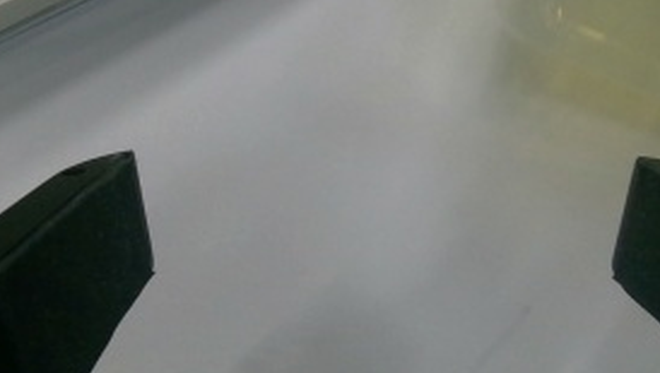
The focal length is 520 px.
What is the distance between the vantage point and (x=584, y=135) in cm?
17.7

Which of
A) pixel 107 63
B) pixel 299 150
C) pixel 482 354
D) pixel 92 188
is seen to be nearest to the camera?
pixel 92 188

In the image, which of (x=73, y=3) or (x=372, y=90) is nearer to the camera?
(x=372, y=90)

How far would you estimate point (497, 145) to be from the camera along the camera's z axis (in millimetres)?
176

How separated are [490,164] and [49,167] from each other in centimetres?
14.6

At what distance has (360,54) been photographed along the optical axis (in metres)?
0.202

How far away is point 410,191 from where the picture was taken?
0.167 m

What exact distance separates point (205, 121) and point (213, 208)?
1.43 inches

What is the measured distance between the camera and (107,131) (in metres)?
0.184

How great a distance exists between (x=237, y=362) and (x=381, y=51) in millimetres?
126

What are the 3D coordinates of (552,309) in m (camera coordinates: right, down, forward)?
(0.063, 0.034, 0.144)

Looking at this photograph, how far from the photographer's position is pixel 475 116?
18.4 centimetres

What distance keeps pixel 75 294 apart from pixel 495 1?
0.656ft

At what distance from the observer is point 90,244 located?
8.0 cm

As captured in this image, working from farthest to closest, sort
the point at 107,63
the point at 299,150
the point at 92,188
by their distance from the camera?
the point at 107,63
the point at 299,150
the point at 92,188

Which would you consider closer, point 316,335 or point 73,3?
point 316,335

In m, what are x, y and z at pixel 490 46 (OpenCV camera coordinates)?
(0.063, -0.055, 0.203)

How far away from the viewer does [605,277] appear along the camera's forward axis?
14.8cm

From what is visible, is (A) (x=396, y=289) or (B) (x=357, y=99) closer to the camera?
(A) (x=396, y=289)

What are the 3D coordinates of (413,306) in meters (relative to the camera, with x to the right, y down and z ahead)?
(0.023, 0.034, 0.145)

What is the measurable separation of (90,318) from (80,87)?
0.461ft

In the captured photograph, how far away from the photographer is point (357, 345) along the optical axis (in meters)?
0.140

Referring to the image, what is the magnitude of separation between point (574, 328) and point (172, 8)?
0.192 m
